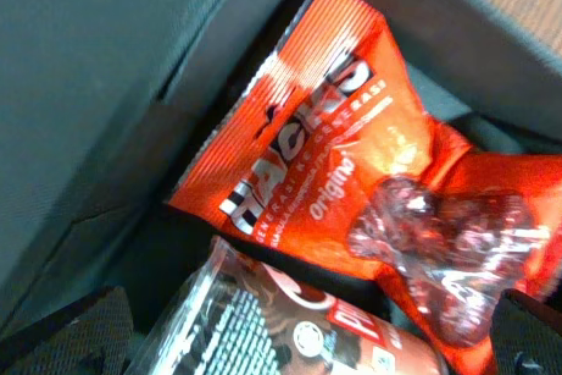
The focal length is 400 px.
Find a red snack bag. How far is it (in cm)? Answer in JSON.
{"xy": [333, 176], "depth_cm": 14.5}
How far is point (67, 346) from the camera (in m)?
0.074
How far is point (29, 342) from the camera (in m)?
0.067
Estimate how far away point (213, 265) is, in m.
0.128
